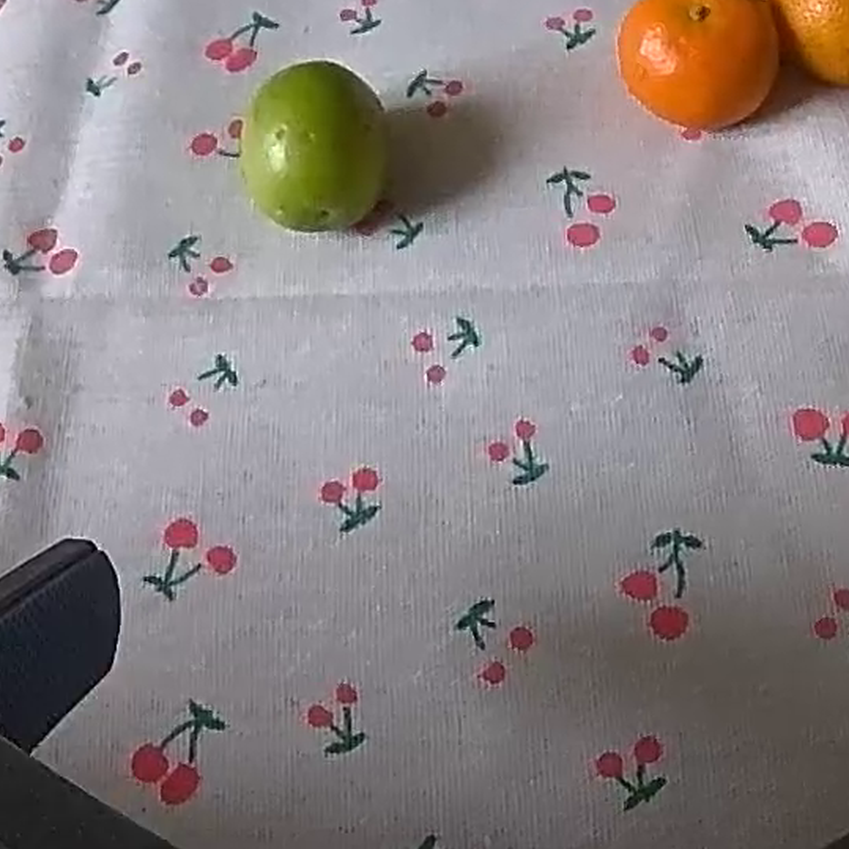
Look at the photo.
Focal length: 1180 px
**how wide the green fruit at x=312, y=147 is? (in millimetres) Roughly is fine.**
Just about 28 mm.

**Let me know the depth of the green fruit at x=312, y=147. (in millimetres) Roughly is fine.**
Somewhere near 220 mm.

